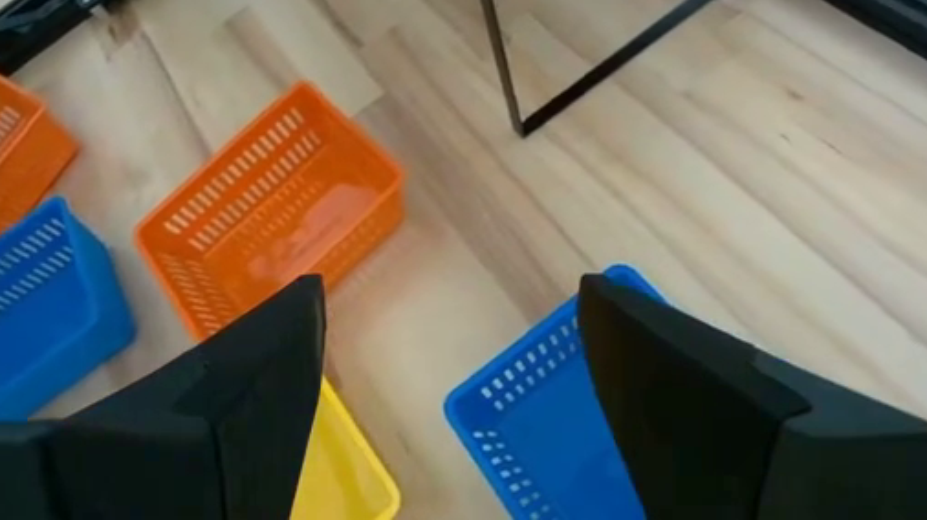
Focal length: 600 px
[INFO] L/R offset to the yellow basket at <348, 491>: Left 4.1cm.
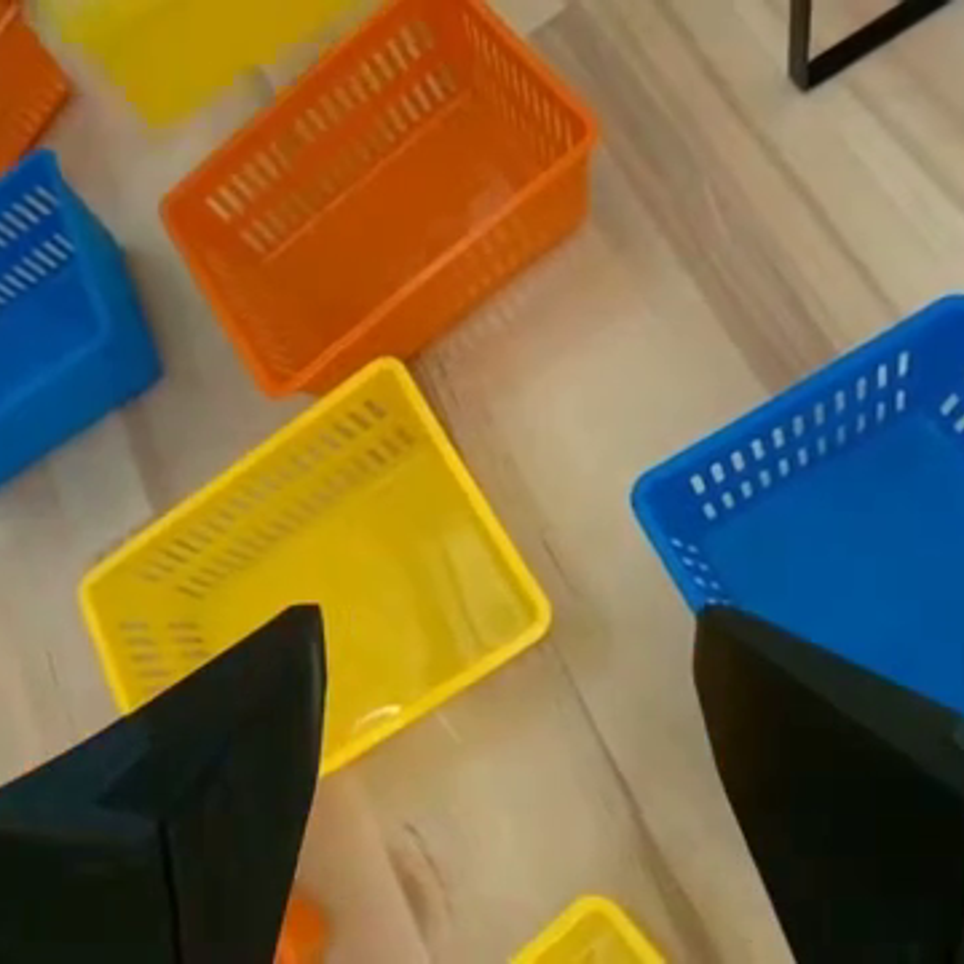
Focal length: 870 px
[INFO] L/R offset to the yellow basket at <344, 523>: Left 5.0cm.
